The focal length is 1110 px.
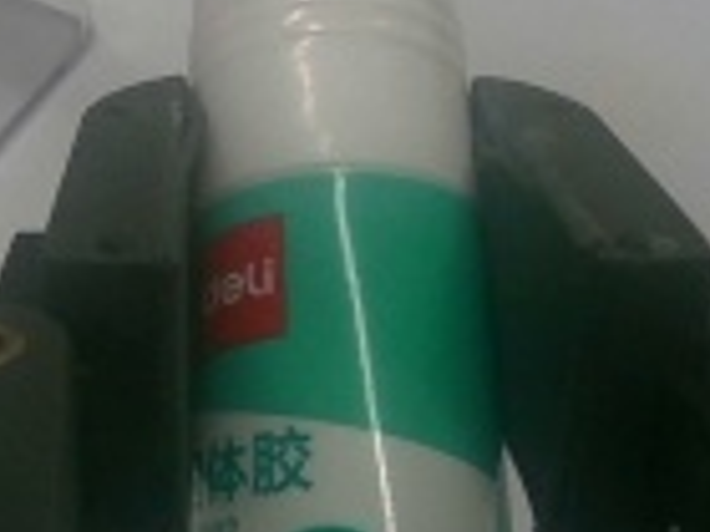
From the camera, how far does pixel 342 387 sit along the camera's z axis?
0.262ft

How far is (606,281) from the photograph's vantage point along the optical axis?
0.244 feet

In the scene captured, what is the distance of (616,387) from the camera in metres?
0.077

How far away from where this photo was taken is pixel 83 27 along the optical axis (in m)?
0.215

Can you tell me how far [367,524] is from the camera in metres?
0.076

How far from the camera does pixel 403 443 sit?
0.261ft

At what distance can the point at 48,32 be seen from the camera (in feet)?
0.678

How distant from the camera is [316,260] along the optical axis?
0.276ft

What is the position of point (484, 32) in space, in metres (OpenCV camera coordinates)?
(0.025, -0.047, 0.221)

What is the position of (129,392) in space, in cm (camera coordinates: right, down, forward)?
(-1.5, 0.9, 7.5)

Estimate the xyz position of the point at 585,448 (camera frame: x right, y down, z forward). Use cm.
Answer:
(1.6, 1.2, 7.9)

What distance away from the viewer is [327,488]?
3.04 inches

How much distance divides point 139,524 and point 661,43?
0.567ft
